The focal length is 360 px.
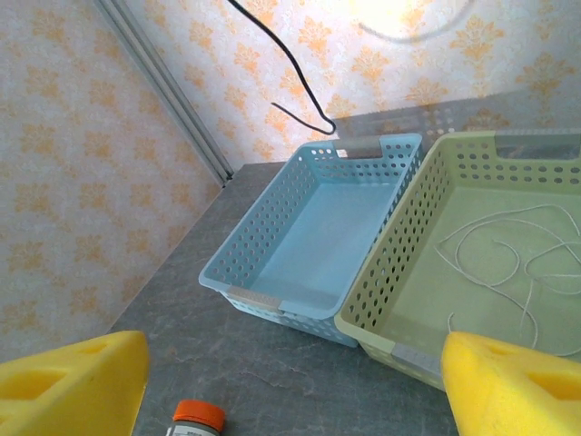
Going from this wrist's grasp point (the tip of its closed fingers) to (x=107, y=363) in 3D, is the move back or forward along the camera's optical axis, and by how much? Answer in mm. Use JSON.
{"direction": "back", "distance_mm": 19}

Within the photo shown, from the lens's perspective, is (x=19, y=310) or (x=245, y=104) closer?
(x=19, y=310)

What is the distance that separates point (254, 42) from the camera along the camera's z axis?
1.932 feet

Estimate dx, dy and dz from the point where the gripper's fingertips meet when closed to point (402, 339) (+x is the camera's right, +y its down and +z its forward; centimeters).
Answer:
(11.2, 9.3, 27.3)

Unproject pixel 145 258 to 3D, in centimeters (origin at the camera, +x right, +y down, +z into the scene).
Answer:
(-30.5, 8.9, 72.6)

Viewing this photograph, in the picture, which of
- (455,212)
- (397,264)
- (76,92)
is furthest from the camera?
(76,92)

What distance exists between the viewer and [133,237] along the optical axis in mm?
706

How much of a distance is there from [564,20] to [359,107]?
27.7 centimetres

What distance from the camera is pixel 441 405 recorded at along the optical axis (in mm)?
311

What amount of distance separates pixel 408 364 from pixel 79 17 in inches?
28.94

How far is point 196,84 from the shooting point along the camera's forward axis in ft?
2.366

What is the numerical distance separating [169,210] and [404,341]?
57.4 cm

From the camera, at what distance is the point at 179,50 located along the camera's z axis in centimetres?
67.7

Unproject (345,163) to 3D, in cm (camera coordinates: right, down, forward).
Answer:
(8.2, -8.4, 57.3)

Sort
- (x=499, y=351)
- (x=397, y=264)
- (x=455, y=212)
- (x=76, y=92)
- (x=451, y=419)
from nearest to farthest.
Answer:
(x=499, y=351) < (x=451, y=419) < (x=397, y=264) < (x=455, y=212) < (x=76, y=92)

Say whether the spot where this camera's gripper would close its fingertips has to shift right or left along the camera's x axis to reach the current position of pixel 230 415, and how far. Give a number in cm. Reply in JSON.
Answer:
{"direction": "left", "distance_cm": 7.1}

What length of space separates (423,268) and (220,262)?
0.844 feet

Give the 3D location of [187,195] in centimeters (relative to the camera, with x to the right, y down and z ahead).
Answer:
(-24.2, -4.4, 80.4)

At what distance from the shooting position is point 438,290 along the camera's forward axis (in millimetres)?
387

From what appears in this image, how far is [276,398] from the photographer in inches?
14.99

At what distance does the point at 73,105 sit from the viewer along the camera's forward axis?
609 millimetres

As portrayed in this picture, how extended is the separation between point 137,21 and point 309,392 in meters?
0.705

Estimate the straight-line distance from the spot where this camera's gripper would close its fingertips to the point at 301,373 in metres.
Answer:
0.327

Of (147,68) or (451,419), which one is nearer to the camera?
(451,419)

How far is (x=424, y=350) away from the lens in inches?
13.70

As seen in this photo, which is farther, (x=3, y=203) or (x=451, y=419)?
(x=3, y=203)

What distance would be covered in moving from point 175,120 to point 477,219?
0.623 meters
